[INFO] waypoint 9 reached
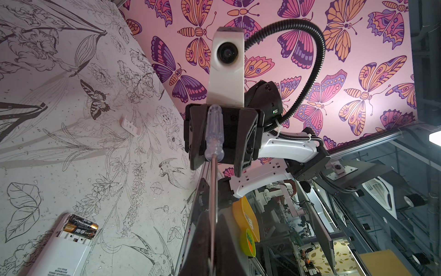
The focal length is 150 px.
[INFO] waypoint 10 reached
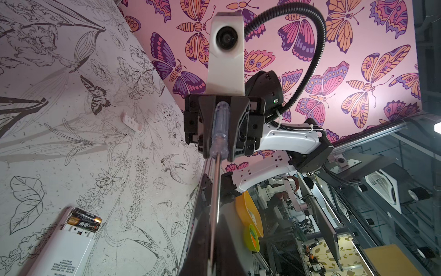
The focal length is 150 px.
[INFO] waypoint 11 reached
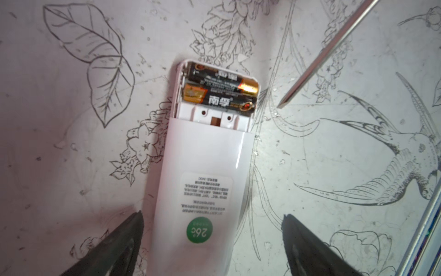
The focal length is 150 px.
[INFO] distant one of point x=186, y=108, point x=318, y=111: point x=318, y=111
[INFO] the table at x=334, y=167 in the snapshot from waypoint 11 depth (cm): 13
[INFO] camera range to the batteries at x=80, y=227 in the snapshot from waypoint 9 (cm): 24
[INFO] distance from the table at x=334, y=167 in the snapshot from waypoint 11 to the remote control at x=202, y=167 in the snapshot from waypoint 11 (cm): 12
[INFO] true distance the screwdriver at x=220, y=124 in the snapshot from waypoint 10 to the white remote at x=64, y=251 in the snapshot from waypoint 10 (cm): 27
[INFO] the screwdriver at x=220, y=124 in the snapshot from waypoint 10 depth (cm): 14
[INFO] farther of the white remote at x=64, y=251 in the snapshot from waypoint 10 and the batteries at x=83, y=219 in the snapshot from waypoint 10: batteries
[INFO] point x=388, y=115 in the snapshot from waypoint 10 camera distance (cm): 69
